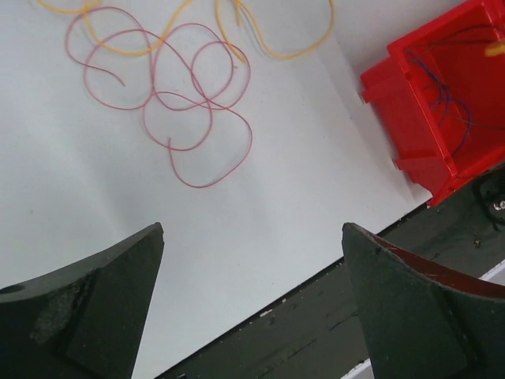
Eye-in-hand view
how much left or right till im lined up with the red bin at [400, 90]
(Unit: m) -> 0.146 right
Would a 0.3 m advance of the TCP along its approach vector fall short of the red bin at [400, 90]? Write 1 for yes and 0 for no. -> 0
